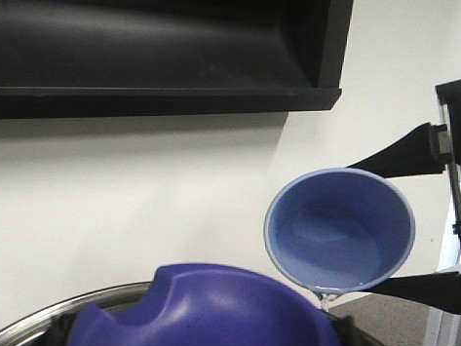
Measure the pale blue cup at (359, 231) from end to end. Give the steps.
True size ≈ 8.8 cm
Opposite edges: (264, 231), (414, 231)
Size in pixels = 414 - 264 = 150 px
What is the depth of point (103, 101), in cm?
37.1
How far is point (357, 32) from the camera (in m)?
0.59
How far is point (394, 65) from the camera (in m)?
0.64
